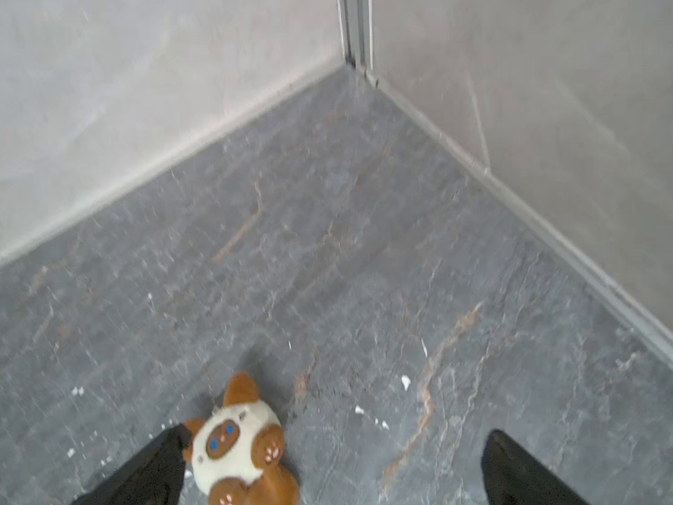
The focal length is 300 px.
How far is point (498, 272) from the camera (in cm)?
30.3
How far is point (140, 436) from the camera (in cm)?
28.8
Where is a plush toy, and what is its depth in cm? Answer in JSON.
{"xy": [233, 452], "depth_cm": 23.6}
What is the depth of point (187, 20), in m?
0.36
